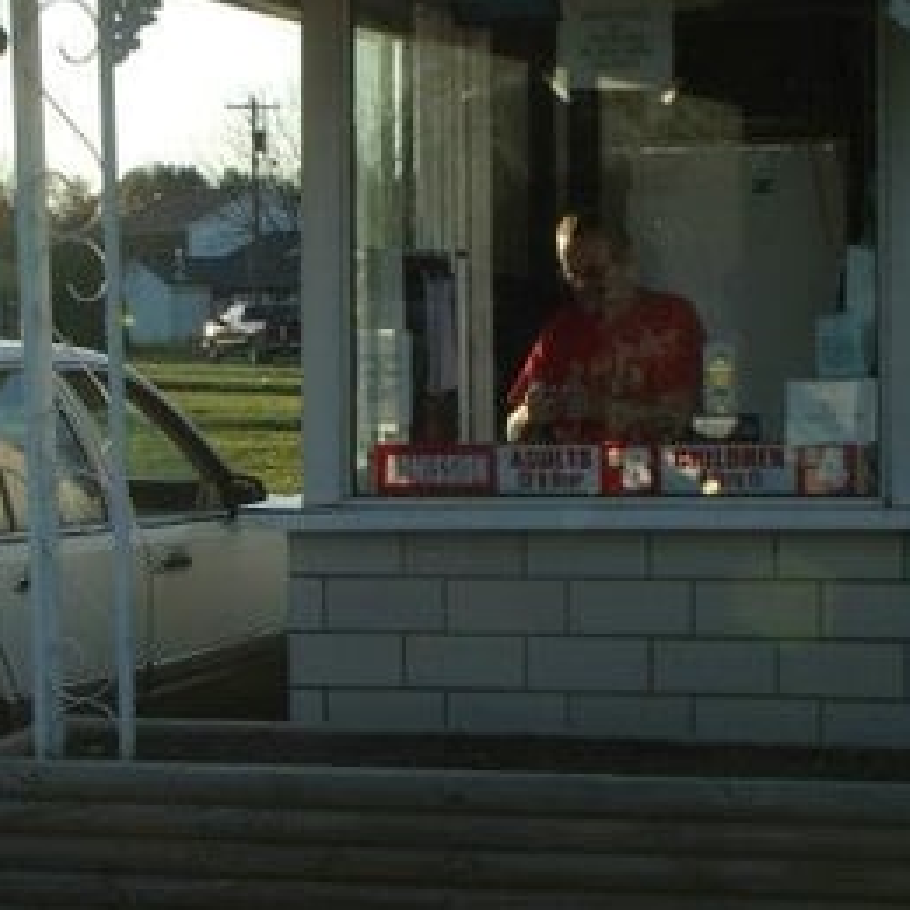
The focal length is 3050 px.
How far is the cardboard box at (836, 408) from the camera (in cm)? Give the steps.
Edges: (784, 412), (876, 412)
Physical size ≈ 23.0 cm
Apparent size = 876 − 784 = 92 px
Depth = focal length × physical size / apparent size = 3050 × 23.0 / 92 = 762.5 cm
